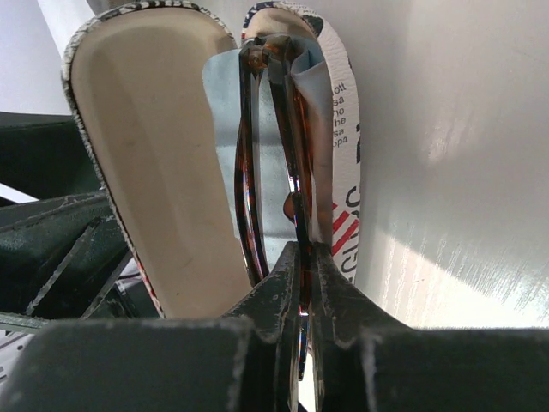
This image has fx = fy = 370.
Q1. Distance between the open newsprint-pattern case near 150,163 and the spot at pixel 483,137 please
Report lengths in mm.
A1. Around 116 millimeters, point to point.

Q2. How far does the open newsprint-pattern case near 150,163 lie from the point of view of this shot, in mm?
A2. 147 millimeters from the camera.

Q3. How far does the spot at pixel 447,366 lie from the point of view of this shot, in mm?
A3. That's 30 millimeters.

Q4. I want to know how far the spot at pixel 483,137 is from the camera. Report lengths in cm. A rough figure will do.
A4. It's 9 centimeters away.

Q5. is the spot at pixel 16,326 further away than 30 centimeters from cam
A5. No.

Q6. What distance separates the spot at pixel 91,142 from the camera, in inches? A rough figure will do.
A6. It's 5 inches away.

